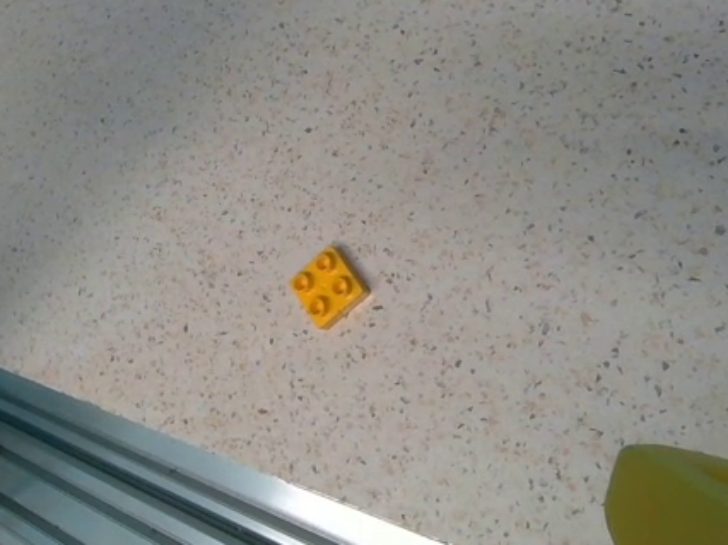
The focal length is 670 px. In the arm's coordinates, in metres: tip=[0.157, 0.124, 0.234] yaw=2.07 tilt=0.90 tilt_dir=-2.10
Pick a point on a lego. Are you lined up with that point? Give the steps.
Lego: pixel (328, 287)
Where the gripper would land if lowered straight down: (574, 436)
Gap right in the picture ≈ -0.106 m
Gap up in the picture ≈ 0.073 m
Picture right, in the arm's axes = (cos(yaw), sin(yaw)) = (cos(2.07), sin(2.07)) = (-0.479, 0.878)
Picture up, in the arm's axes = (-sin(yaw), cos(yaw)) = (-0.878, -0.479)
Move = gap right * picture right + gap up * picture up = -0.106 * (-0.479, 0.878) + 0.073 * (-0.878, -0.479) = (-0.013, -0.128) m
Target = tip + move = (0.157, 0.124) + (-0.013, -0.128) = (0.144, -0.004) m
Distance to move = sqrt((-0.013)^2 + (-0.128)^2) = 0.129 m
Lined up (within 0.02 m)? 0.129 >= 0.02, so no
